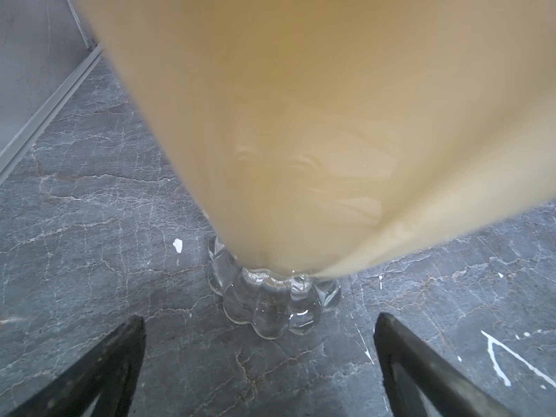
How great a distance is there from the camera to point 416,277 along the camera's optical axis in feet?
0.561

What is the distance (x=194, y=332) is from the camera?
13.5 centimetres

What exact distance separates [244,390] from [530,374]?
6.41 inches

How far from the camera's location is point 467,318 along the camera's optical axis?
0.528ft

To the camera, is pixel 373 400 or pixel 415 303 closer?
pixel 373 400

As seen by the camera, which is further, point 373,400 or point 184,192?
point 184,192

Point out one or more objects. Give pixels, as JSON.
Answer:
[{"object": "cream vase", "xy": [287, 126]}]

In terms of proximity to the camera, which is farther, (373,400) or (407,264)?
(407,264)

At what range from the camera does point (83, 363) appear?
2.60 inches

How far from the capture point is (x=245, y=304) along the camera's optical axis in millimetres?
146

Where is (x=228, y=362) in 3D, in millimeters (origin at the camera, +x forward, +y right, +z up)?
(130, -28, -79)

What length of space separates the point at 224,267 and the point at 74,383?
0.321 ft

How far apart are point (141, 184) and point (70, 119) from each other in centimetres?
11.7

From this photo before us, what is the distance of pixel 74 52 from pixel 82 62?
0.050 feet

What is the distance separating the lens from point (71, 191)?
0.171m

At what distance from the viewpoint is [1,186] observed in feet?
0.546

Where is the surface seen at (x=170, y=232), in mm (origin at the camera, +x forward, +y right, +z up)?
(164, -79, -16)

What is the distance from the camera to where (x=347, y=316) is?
0.496 feet
